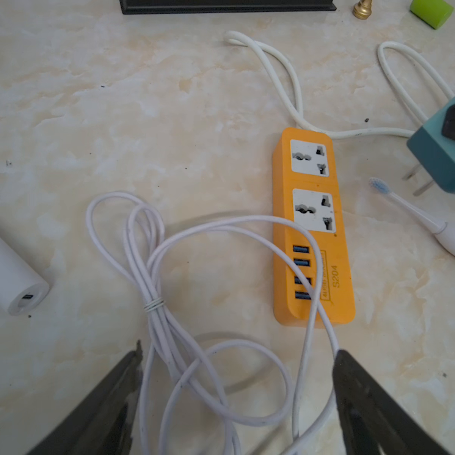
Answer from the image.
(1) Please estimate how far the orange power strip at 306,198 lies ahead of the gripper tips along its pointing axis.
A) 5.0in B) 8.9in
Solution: A
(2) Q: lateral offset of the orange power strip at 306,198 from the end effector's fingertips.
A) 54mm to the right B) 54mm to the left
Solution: A
